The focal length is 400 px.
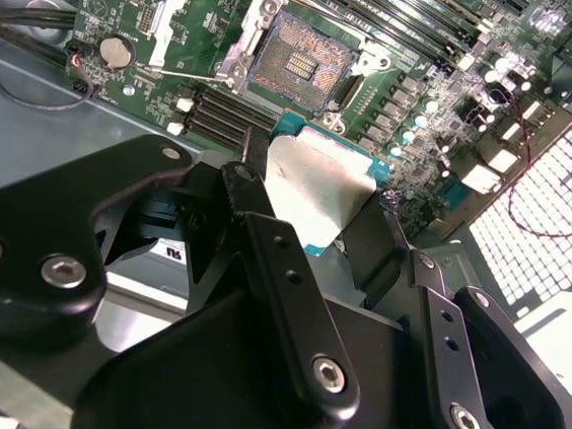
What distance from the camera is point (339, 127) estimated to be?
29.3cm

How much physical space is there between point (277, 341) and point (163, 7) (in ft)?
0.811

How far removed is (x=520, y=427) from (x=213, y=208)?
88mm

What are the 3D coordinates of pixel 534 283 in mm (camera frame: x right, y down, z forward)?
(145, 40, 232)

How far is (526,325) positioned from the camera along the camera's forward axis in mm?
216

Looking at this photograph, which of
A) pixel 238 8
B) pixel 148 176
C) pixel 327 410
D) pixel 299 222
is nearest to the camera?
pixel 327 410

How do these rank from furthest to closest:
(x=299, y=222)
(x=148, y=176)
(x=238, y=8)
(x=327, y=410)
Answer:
(x=238, y=8), (x=299, y=222), (x=148, y=176), (x=327, y=410)

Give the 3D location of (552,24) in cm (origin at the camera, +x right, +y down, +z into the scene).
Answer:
(16.8, -12.0, 24.7)

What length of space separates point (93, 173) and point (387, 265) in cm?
8.6

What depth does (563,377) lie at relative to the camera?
0.528 m

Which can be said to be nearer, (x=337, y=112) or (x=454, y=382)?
(x=454, y=382)

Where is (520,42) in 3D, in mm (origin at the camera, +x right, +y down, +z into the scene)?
(152, -112, 254)

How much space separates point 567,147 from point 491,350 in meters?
0.207

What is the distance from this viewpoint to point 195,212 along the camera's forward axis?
107 millimetres

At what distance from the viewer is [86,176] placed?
0.083 metres

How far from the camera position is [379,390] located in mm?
76

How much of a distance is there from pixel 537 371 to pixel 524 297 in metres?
0.167

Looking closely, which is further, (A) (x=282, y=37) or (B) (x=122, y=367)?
(A) (x=282, y=37)

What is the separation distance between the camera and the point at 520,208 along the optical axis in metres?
0.264

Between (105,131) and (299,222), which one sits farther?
(105,131)

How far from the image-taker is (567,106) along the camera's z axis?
0.253 metres

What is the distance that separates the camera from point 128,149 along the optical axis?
9.7 centimetres

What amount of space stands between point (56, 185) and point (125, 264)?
0.397 ft
